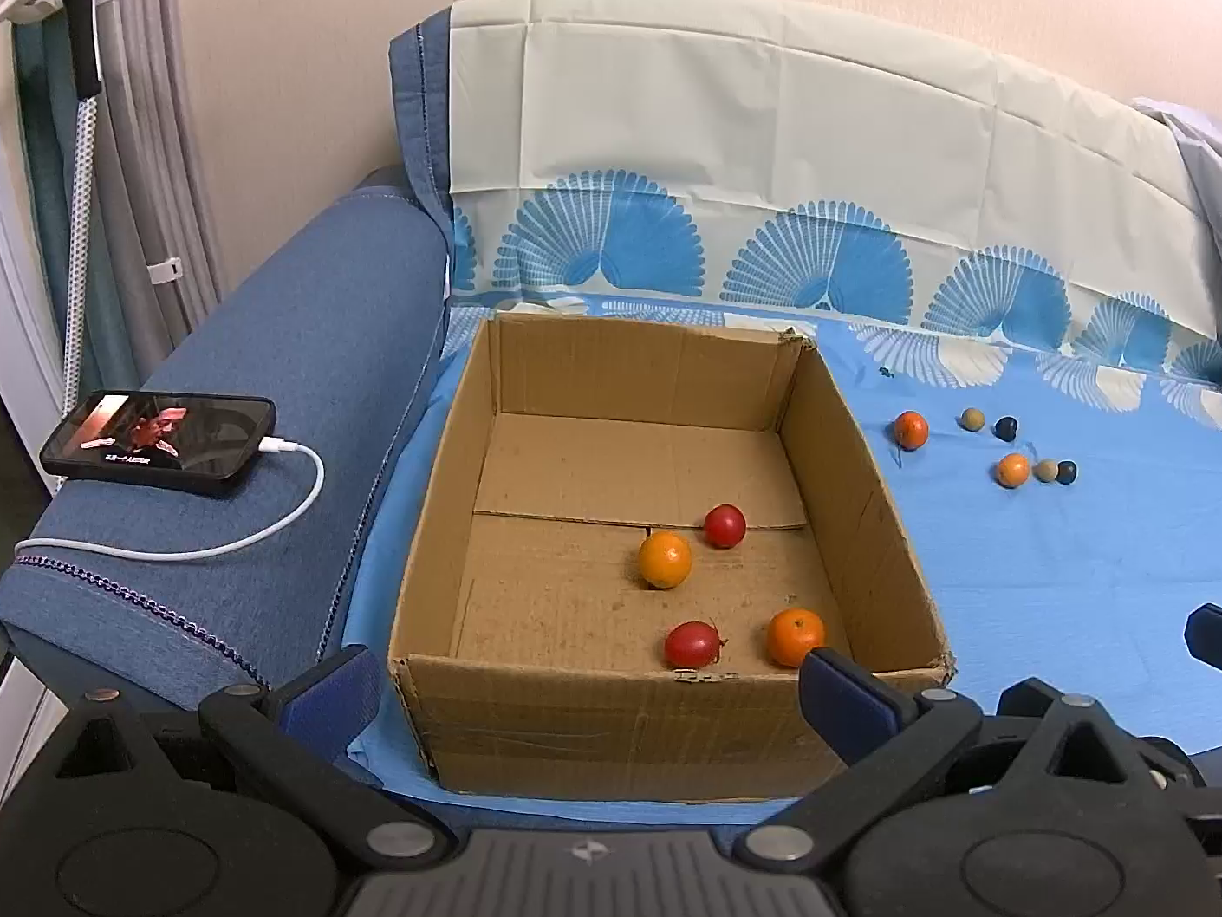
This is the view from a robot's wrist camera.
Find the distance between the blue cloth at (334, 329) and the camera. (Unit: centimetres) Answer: 48.0 centimetres
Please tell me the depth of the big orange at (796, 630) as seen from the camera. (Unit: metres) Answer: 0.384 metres
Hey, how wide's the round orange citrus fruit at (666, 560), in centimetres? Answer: 3.7 centimetres
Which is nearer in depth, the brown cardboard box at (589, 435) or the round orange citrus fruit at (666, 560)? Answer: The round orange citrus fruit
